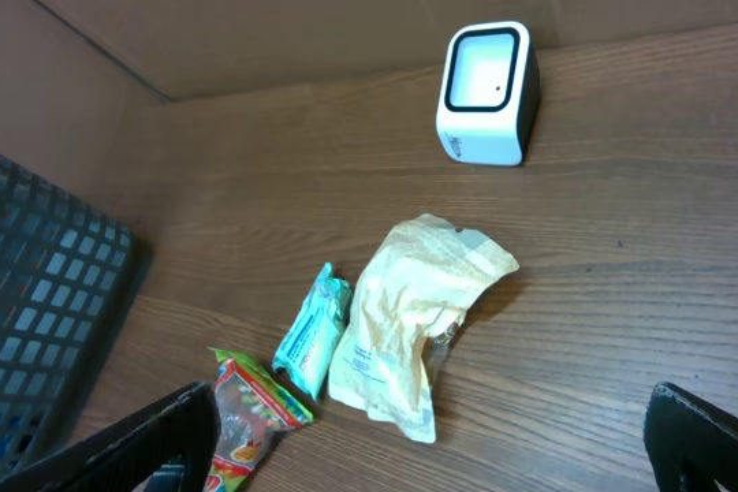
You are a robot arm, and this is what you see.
Seen from the reverse side of a transparent slide of this photo, which side of the packet @ <438, 261> is the blue wrapper @ <304, 354> on: left or right? Return JSON. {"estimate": "right"}
Would pushing the packet @ <438, 261> to the right, as seen from the camera, move it toward the blue wrapper @ <304, 354>? Return JSON. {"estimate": "no"}
